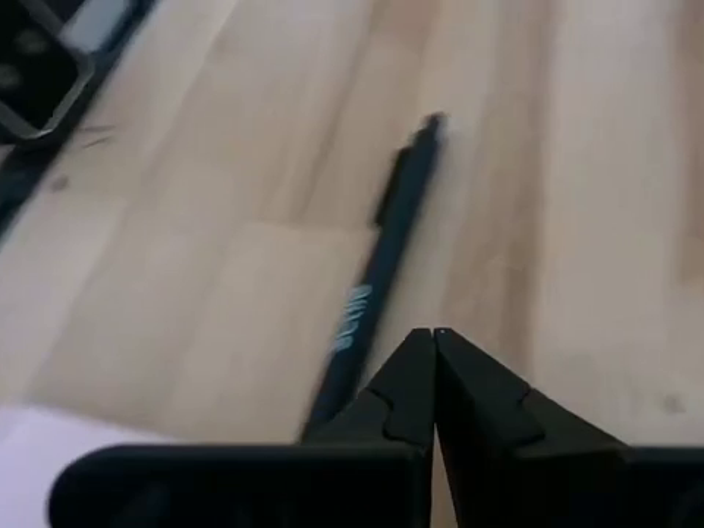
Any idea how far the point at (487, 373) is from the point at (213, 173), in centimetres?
around 12.5cm
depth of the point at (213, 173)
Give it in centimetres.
around 16.8cm
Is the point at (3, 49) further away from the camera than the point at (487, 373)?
yep
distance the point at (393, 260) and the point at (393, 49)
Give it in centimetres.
around 9.2cm
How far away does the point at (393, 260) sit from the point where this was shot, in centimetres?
around 13.3cm
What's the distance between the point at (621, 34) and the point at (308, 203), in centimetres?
around 12.1cm
